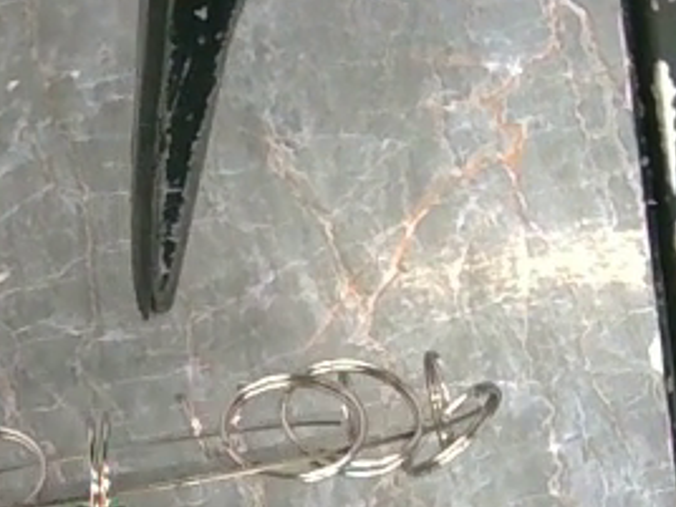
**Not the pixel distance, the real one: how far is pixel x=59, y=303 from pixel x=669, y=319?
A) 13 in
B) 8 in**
B)

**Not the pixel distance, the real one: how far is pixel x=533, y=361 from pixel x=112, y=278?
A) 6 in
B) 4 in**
A)

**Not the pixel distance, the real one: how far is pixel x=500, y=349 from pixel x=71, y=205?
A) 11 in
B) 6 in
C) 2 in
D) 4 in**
B)

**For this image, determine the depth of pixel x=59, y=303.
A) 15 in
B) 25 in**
A)

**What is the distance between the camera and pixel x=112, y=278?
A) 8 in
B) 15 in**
B)

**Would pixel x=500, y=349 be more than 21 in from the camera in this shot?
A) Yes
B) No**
B)

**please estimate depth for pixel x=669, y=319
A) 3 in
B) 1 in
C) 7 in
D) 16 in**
D)

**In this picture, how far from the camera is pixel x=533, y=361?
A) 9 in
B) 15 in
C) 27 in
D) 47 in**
B)

